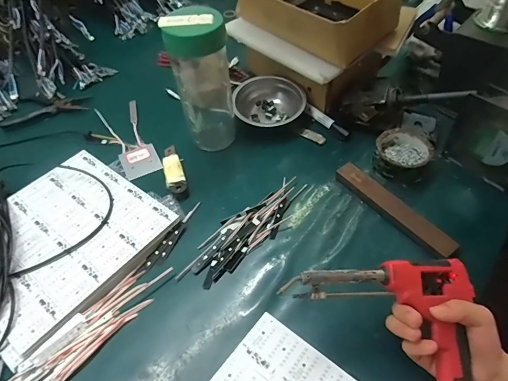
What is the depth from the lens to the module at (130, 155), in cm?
60.4
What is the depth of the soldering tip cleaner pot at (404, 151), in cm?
55.3
